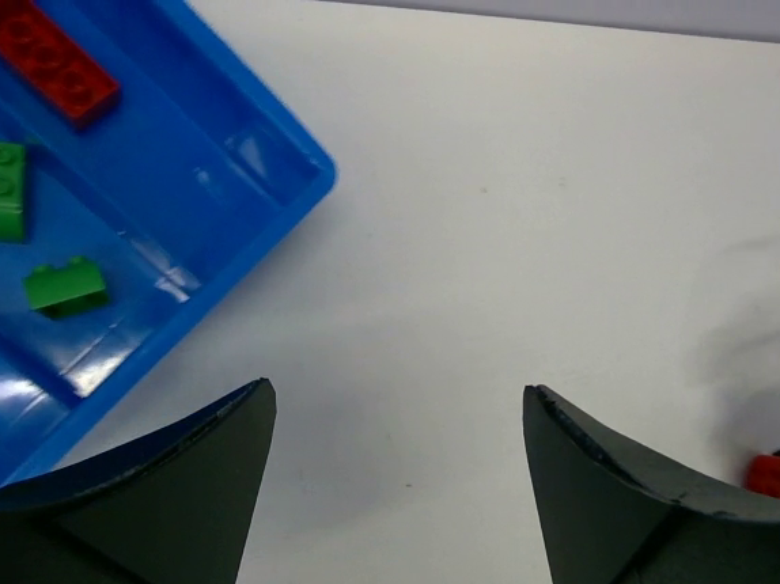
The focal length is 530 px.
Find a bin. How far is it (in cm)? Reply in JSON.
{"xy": [257, 136], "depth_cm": 28.9}
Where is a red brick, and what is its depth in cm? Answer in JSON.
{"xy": [50, 65], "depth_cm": 27.7}
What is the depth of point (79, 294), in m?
0.250
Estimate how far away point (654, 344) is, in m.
0.486
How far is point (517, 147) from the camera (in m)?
0.438
